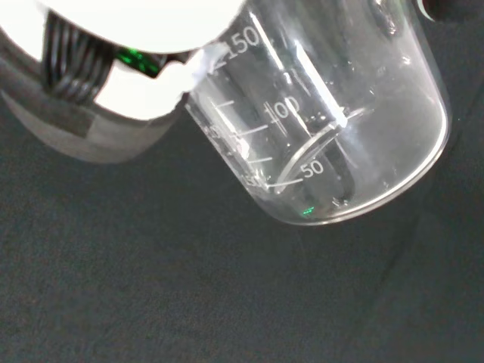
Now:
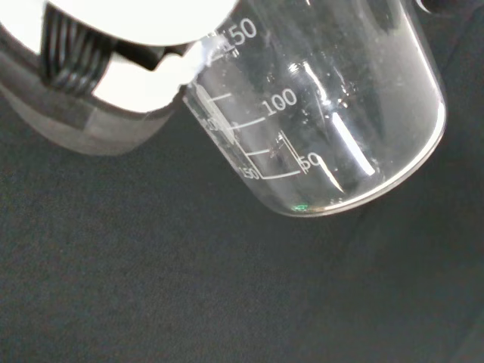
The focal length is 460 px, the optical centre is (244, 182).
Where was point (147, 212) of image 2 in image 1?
[132, 259]
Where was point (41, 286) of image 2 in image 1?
[9, 342]
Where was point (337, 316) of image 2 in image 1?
out of view
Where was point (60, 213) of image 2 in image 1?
[34, 258]
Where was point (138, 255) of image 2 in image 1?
[122, 310]
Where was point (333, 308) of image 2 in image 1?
out of view
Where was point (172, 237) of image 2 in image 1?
[161, 289]
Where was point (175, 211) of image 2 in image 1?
[165, 259]
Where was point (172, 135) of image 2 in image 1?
[162, 173]
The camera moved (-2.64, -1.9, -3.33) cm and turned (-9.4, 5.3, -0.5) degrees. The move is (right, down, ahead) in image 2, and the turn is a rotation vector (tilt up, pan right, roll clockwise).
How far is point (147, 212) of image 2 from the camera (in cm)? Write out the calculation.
Same point in image 1: (132, 259)
Lens distortion: small
Corrected for the turn = (132, 259) rotated by (9.4, -5.3, 0.5) degrees = (87, 183)
Parallax in x = 87 - 147 = -60 px
Pixels from centre = 87 - 244 = -157 px
Depth = (focal length * move right - pixels from centre * move ahead) / parallax = (460 * (-2.64) - (-157) * (-3.33)) / (-60) = (-1214.4 - 522.81) / (-60) = -1737.21 / (-60) = 29.0 cm
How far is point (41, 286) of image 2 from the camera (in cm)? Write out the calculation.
Same point in image 1: (9, 342)
Lens distortion: small
Corrected for the turn = (9, 342) rotated by (9.4, -5.3, 0.5) degrees = (-37, 265)
Parallax in x = -37 - 41 = -78 px
Pixels from centre = -37 - 244 = -281 px
Depth = (focal length * move right - pixels from centre * move ahead) / parallax = (460 * (-2.64) - (-281) * (-3.33)) / (-78) = (-1214.4 - 935.73) / (-78) = -2150.13 / (-78) = 27.6 cm
